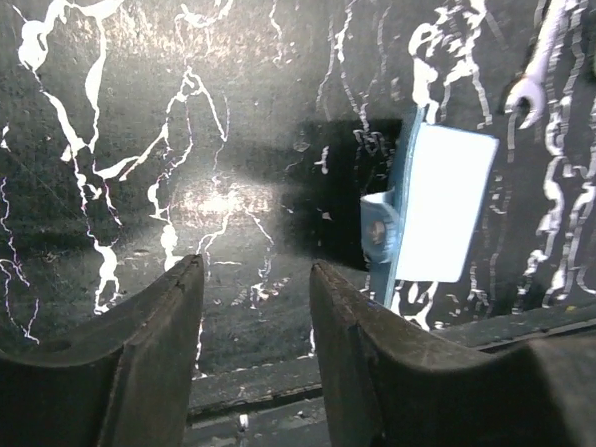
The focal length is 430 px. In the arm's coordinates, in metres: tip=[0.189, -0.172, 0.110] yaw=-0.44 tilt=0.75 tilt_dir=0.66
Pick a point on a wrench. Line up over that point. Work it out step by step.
Wrench: at (526, 92)
Where the gripper would land: (188, 214)
Error right in the image ≈ 0.244 m
Error up in the image ≈ 0.069 m
Image right, in the arm's axes = (cos(yaw), sin(yaw)) = (cos(-0.44), sin(-0.44)) = (0.905, -0.426)
Image up, in the arm's axes = (-sin(yaw), cos(yaw)) = (0.426, 0.905)
Move = error right × image right + error up × image up = 0.244 × (0.905, -0.426) + 0.069 × (0.426, 0.905) = (0.250, -0.041) m
Goal = tip + move = (0.189, -0.172) + (0.250, -0.041) = (0.439, -0.213) m
Distance to move = √(0.250² + (-0.041)²) = 0.253 m
Lined up to begin with (within 0.02 m)? 0.253 ≥ 0.02, so no
